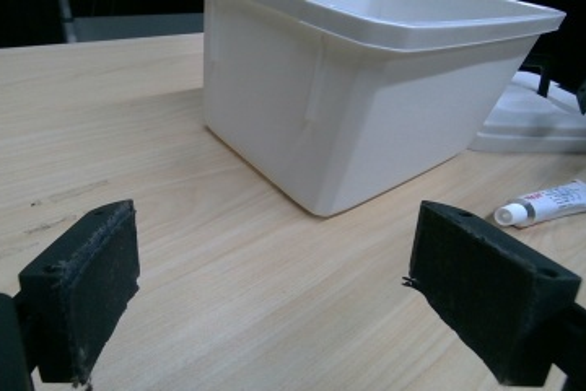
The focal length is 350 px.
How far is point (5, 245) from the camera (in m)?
0.209
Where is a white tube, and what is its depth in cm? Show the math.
Position in the image: (554, 202)
Opposite edges: (539, 191), (546, 221)
Apparent span = √((546 - 539)² + (221 - 191)²) = 31 px
Actual span ≈ 2.3 cm
Distance = focal length × actual span / apparent span = 350 × 2.3 / 31 = 26.0 cm
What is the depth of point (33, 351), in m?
0.065
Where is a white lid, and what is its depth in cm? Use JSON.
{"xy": [511, 215], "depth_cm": 25.4}
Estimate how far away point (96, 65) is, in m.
0.423
